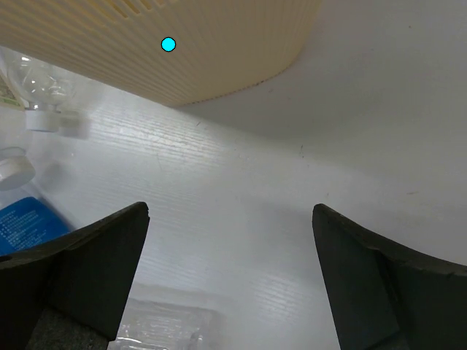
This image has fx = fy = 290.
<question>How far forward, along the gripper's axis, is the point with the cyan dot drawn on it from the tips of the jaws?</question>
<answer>roughly 7.0 cm</answer>
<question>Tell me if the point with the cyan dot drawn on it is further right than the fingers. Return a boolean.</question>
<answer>false</answer>
